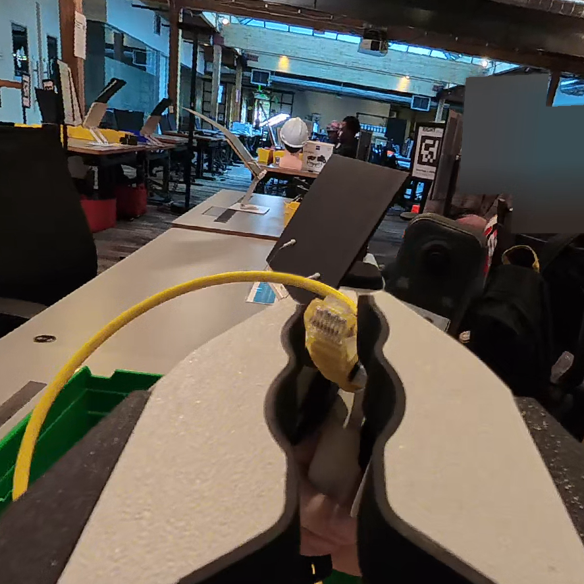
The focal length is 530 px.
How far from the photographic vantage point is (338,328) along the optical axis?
13.6 cm

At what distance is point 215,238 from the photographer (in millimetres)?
1956

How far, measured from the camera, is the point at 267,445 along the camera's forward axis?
82 mm

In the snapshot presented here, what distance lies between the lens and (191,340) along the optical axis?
3.374ft

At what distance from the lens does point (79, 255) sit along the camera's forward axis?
168.5cm

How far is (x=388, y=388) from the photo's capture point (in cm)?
9.5

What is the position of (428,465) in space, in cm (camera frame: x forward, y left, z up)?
(7.7, -2.1, -2.7)

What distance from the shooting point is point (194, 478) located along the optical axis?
0.252 ft

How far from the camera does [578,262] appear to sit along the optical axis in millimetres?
1343

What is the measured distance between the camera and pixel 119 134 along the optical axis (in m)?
5.315
